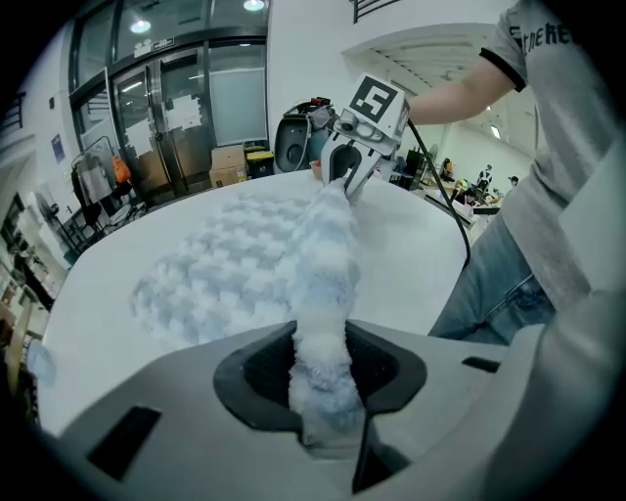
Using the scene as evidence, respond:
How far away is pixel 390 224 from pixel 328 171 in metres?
0.179

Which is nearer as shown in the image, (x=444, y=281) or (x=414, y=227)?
(x=444, y=281)

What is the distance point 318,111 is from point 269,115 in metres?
1.685

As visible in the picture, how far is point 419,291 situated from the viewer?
0.180 meters

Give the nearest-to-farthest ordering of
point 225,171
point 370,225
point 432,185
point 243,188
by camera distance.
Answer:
point 370,225 → point 243,188 → point 225,171 → point 432,185

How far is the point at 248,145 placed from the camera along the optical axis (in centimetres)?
226.1

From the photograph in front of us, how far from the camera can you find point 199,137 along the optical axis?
1.740 metres

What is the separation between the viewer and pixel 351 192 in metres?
0.228

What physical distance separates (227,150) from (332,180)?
257.7 centimetres

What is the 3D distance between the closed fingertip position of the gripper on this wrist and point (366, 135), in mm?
243

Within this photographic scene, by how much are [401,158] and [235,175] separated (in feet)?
12.919

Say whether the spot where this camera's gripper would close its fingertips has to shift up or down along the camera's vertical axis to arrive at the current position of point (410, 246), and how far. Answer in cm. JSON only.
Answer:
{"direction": "up", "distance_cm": 5.7}

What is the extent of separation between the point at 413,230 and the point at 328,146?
24.8 centimetres

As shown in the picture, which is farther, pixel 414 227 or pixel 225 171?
pixel 225 171

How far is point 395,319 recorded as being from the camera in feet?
0.496

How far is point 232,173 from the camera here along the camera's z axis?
1.714 meters

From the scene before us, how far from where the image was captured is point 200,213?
12.22 inches

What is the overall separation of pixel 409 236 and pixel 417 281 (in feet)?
0.396

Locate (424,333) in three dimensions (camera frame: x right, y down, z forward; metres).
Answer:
(0.130, 0.100, 0.135)

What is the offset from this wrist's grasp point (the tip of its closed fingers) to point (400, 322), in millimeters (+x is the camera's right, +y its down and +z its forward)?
(93, 34, 38)

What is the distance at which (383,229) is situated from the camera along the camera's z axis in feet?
0.945

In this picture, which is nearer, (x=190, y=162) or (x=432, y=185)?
(x=190, y=162)

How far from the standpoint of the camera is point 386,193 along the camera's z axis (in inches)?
17.11

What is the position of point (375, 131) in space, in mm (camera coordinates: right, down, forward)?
(90, -173, 176)

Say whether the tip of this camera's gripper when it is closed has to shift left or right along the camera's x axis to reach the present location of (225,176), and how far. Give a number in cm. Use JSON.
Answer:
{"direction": "left", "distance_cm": 120.1}

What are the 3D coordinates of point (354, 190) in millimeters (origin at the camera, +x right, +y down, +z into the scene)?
(65, -94, 226)

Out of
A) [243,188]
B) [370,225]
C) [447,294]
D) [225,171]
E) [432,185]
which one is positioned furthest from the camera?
[432,185]
